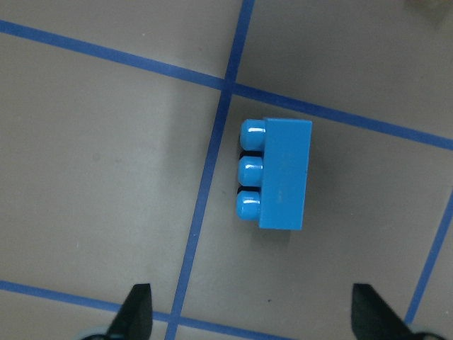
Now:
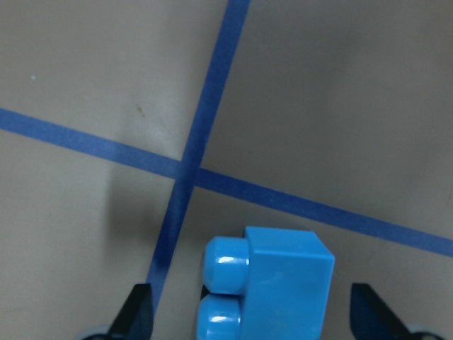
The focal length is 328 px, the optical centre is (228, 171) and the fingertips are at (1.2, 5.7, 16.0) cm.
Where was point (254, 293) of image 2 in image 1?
[269, 146]
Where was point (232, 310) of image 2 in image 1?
[257, 161]
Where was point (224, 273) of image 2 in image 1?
[251, 138]
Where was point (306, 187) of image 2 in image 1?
[297, 92]
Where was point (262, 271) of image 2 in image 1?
[272, 132]
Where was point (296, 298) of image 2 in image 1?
[291, 148]
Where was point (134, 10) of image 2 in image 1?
out of view
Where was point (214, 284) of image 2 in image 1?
[246, 144]
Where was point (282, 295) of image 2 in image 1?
[284, 147]
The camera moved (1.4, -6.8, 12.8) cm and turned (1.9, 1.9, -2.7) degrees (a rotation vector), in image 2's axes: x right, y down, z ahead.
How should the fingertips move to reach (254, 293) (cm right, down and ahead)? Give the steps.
In image 1: (269, 146)
Lens distortion: small
Corrected for the turn = (269, 146) rotated by (-1.9, -1.9, 2.7) degrees = (259, 159)
Disparity in y = 159 - 293 = -134 px
Pixels from centre = 159 - 171 = -12 px
Depth = (focal length * move down - pixels from centre * move ahead) / disparity = (328 * (-6.8) - (-12) * 12.8) / (-134) = (-2230.4 - (-153.6)) / (-134) = -2076.8 / (-134) = 15.5 cm
Right of the camera = (x - centre x) * depth / focal length = (254 - 228) * 15.5 / 328 = 1.2 cm
Down from the camera = (y - centre y) * depth / focal length = (293 - 171) * 15.5 / 328 = 5.8 cm
From the fingertips = (right, down, depth) - fingertips = (1.2, 5.8, 15.5) - (1.2, 5.7, 16.0) = (0.0, 0.1, -0.5) cm
Between the fingers? yes
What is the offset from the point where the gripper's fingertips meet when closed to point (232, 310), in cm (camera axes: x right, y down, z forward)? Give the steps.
In image 1: (257, 161)
Lens distortion: small
Corrected for the turn = (257, 161) rotated by (-1.9, -1.9, 2.7) degrees = (246, 173)
Disparity in y = 173 - 310 = -137 px
Pixels from centre = 173 - 171 = 2 px
Depth = (focal length * move down - pixels from centre * move ahead) / disparity = (328 * (-6.8) - 2 * 12.8) / (-137) = (-2230.4 - 25.6) / (-137) = -2256 / (-137) = 16.5 cm
Right of the camera = (x - centre x) * depth / focal length = (232 - 228) * 16.5 / 328 = 0.2 cm
Down from the camera = (y - centre y) * depth / focal length = (310 - 171) * 16.5 / 328 = 7.0 cm
From the fingertips = (right, down, depth) - fingertips = (0.2, 7.0, 16.5) - (1.2, 5.7, 16.0) = (-1.0, 1.3, 0.5) cm
Between the fingers? maybe
